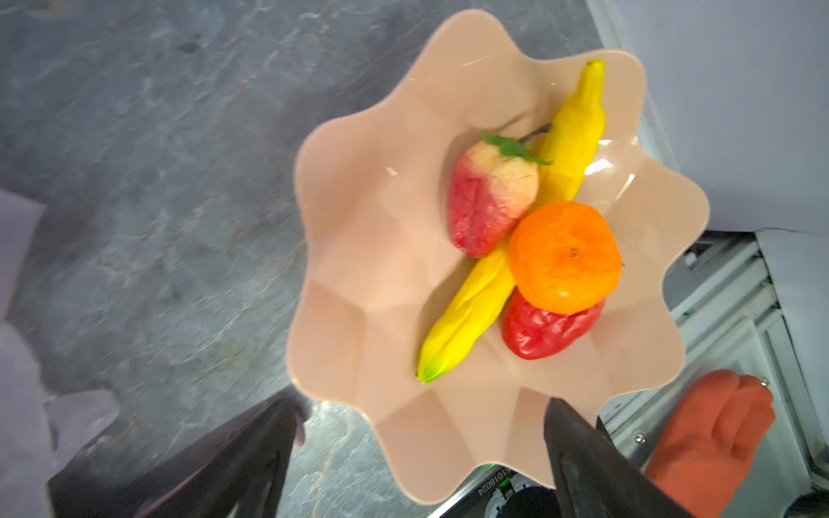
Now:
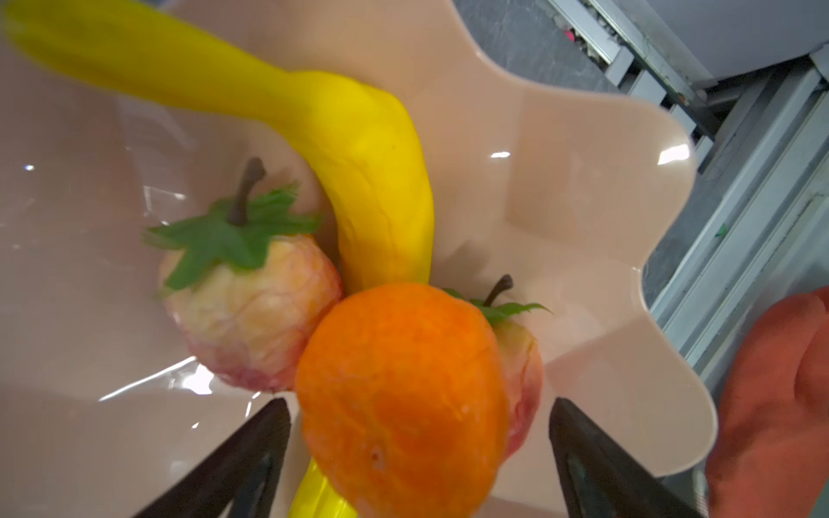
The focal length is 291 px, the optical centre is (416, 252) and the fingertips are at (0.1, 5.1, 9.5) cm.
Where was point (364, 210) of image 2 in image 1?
[565, 165]
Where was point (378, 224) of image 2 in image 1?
[565, 176]
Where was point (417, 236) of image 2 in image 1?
[573, 192]
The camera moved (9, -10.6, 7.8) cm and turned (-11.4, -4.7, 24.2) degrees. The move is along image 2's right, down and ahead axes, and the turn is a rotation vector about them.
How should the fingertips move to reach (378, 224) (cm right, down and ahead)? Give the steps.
Same point in image 1: (565, 176)
Lens distortion: small
Corrected for the turn = (565, 176) rotated by (11.4, 4.7, -24.2) degrees = (548, 36)
Shift in y = 36 - 224 = -188 px
Pixels from centre = 36 - 252 = -216 px
Depth = (focal length * move down - pixels from centre * move ahead) / shift = (291 * (-10.6) - (-216) * 7.8) / (-188) = (-3084.6 - (-1684.8)) / (-188) = -1399.8 / (-188) = 7.4 cm
Right of the camera = (x - centre x) * depth / focal length = (378 - 416) * 7.4 / 291 = -1.0 cm
Down from the camera = (y - centre y) * depth / focal length = (224 - 252) * 7.4 / 291 = -0.7 cm
From the fingertips = (right, down, depth) - fingertips = (-1.0, -0.7, 7.4) - (0.1, 5.1, 9.5) = (-1.1, -5.8, -2.1) cm
Between the fingers? no
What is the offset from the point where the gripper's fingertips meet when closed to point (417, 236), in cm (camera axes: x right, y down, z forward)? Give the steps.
Same point in image 1: (573, 192)
Lens distortion: small
Corrected for the turn = (573, 192) rotated by (11.4, 4.7, -24.2) degrees = (563, 50)
Shift in y = 50 - 236 = -186 px
Pixels from centre = 50 - 252 = -202 px
Depth = (focal length * move down - pixels from centre * move ahead) / shift = (291 * (-10.6) - (-202) * 7.8) / (-186) = (-3084.6 - (-1575.6)) / (-186) = -1509 / (-186) = 8.1 cm
Right of the camera = (x - centre x) * depth / focal length = (417 - 416) * 8.1 / 291 = 0.0 cm
Down from the camera = (y - centre y) * depth / focal length = (236 - 252) * 8.1 / 291 = -0.4 cm
From the fingertips = (right, down, depth) - fingertips = (0.0, -0.4, 8.1) - (0.1, 5.1, 9.5) = (-0.1, -5.5, -1.4) cm
Between the fingers? no
